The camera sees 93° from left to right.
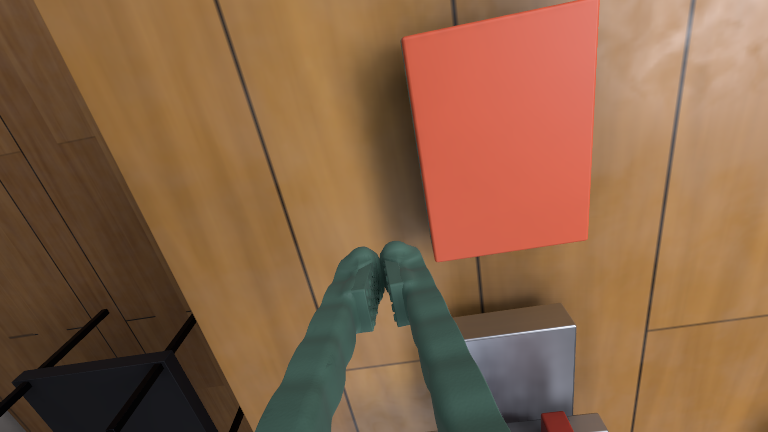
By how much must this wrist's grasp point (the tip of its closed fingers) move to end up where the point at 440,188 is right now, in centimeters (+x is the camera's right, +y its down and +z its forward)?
(3.5, -4.3, 5.2)

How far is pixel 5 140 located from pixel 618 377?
181.3 cm

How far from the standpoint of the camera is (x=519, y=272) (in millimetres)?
298

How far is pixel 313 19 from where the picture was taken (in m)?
0.223

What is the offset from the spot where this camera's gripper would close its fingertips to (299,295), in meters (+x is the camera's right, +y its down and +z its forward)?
(-0.071, 0.042, 0.139)

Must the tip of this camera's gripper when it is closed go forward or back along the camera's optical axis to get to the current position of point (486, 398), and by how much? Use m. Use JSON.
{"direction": "back", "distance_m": 0.096}

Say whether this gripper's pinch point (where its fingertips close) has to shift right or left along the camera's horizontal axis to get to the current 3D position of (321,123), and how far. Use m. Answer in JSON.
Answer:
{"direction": "left", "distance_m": 0.042}

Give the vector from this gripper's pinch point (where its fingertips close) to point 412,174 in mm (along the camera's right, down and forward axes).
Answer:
(21, -56, 92)

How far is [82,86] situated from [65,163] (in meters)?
1.391

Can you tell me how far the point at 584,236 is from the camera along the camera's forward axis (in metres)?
0.235

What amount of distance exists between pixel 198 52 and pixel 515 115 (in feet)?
0.653

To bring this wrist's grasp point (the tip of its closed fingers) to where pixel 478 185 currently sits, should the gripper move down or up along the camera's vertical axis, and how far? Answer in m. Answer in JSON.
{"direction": "up", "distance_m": 0.044}

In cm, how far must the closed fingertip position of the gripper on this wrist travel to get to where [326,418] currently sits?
8.7

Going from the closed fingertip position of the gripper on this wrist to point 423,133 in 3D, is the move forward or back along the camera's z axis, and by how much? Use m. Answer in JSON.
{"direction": "forward", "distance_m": 0.038}

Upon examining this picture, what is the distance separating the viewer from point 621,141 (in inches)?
9.94

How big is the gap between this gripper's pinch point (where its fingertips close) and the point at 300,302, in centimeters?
16.6

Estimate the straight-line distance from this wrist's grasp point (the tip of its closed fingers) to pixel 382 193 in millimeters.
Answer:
108

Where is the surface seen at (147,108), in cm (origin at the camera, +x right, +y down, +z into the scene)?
(-16.0, -7.3, 24.7)

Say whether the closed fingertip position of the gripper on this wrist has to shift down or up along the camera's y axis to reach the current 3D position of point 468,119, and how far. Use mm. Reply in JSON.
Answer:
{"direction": "up", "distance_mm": 80}

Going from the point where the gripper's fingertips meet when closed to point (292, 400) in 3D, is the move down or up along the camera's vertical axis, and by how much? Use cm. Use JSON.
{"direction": "down", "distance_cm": 1.7}
